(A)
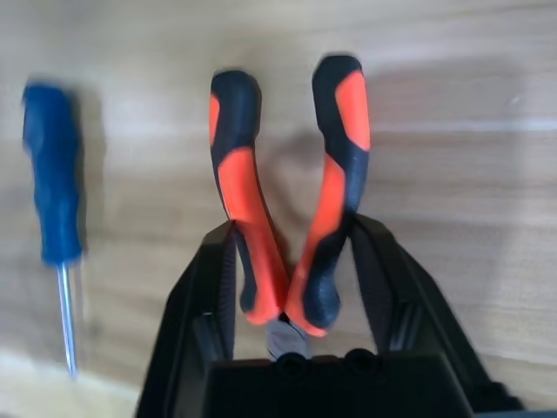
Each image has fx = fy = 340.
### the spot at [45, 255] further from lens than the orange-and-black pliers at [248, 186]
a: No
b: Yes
b

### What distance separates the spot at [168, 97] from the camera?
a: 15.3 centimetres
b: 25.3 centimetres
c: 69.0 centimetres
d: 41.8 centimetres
a

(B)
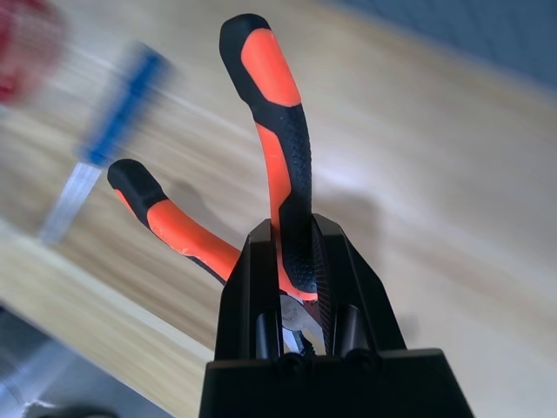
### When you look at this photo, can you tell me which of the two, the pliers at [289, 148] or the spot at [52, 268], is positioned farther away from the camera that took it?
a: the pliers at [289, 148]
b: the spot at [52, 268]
b

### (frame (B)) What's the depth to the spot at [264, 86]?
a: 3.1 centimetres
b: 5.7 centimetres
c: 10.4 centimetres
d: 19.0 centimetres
c

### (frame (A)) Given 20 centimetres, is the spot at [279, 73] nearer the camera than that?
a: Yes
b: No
a

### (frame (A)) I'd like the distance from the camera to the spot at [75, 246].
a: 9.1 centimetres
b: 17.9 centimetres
b

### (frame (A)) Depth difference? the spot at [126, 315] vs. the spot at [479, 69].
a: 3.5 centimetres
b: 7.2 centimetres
b

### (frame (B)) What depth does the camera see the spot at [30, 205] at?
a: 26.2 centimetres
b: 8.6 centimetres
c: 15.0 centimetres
a

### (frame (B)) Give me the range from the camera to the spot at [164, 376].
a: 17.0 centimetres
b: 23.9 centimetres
b

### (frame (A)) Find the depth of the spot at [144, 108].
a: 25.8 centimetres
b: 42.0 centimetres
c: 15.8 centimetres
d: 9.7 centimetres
c

